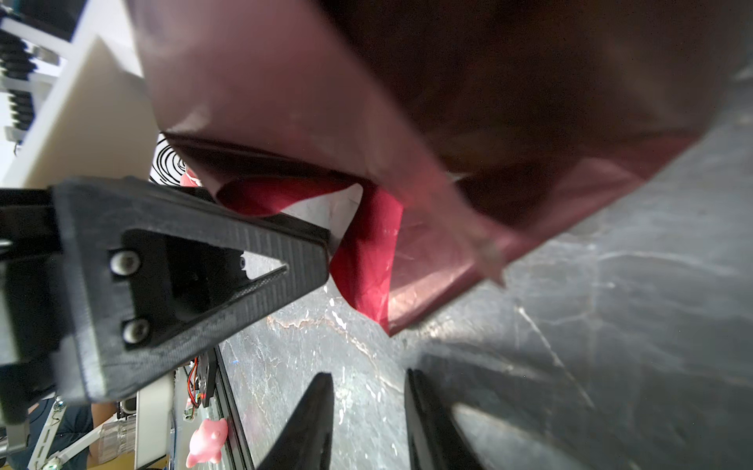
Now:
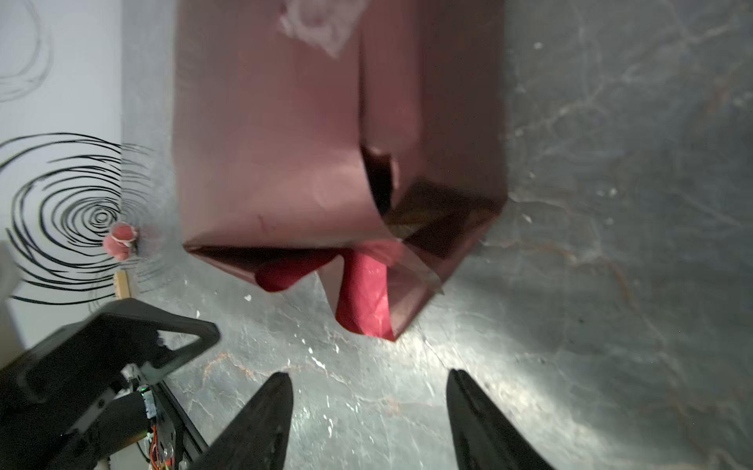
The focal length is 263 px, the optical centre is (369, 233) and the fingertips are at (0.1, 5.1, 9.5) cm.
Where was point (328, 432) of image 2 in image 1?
[340, 419]
